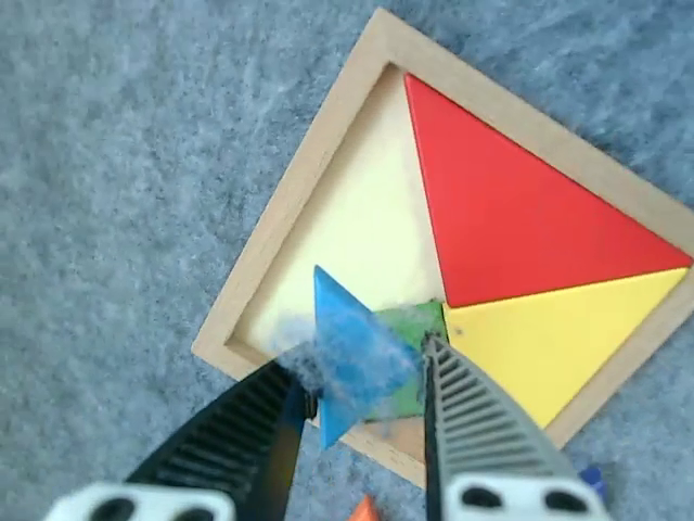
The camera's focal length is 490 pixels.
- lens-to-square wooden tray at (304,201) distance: 0.144 m
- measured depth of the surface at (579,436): 0.167 m
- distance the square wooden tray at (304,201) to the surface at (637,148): 0.094 m
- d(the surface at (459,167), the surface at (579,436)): 0.103 m
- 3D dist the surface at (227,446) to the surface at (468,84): 0.104 m
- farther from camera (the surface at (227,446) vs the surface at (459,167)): the surface at (459,167)
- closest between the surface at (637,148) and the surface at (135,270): the surface at (637,148)
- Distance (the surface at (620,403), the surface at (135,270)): 0.169 m
